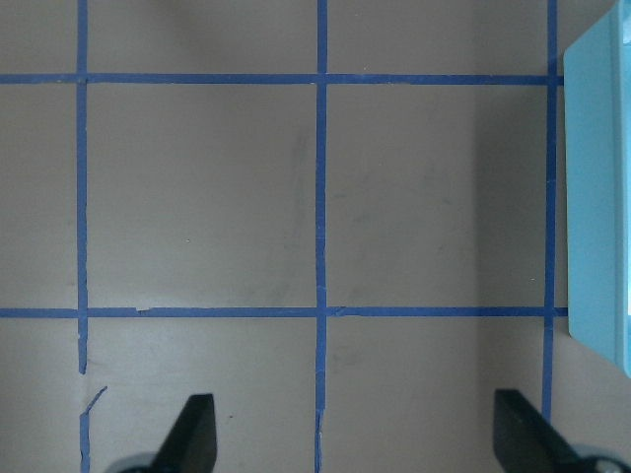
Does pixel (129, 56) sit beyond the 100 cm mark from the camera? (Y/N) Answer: N
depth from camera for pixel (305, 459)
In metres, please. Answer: ~0.485 m
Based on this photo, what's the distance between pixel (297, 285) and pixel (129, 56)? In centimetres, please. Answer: ~28.8 cm
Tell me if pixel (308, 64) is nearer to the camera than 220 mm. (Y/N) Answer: N
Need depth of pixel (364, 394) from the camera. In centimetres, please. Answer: ~48.3 cm
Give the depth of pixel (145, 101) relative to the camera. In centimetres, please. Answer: ~46.6 cm
